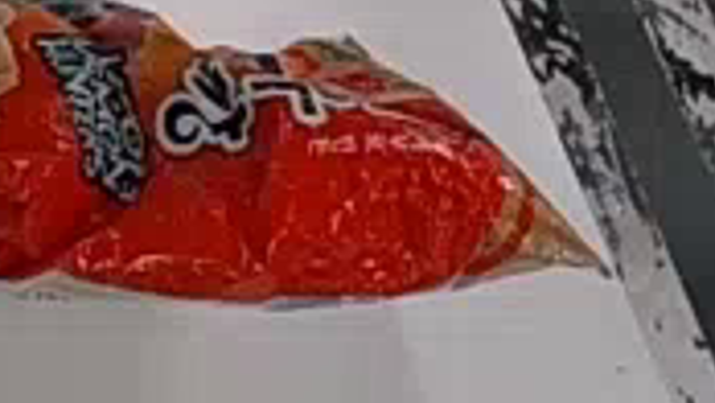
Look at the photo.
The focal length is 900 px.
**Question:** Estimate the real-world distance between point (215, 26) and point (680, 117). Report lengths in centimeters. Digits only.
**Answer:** 212.2

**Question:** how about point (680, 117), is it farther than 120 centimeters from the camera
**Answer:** yes

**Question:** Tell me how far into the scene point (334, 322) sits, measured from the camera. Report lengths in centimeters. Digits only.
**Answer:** 39.0

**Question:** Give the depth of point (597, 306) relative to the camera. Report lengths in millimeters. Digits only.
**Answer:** 512

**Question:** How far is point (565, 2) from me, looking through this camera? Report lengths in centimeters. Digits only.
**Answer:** 222.7

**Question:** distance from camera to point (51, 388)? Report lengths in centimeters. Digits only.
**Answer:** 29.8

